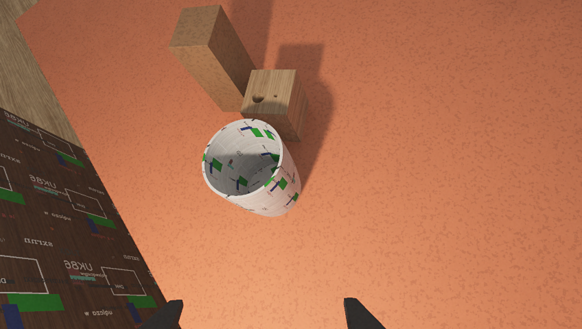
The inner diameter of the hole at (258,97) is 17 mm.
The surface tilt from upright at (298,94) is 0°.
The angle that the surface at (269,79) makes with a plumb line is 90°.
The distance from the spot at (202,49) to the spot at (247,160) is 148 mm.
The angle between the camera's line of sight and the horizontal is 63°.
